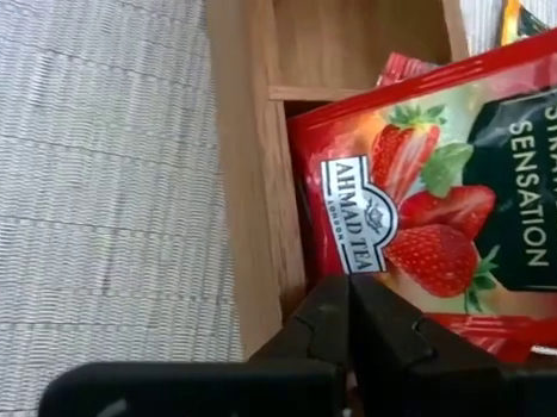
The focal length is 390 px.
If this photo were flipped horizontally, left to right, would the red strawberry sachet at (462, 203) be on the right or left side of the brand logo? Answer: Left
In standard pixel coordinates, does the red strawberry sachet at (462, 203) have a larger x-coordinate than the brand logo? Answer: Yes
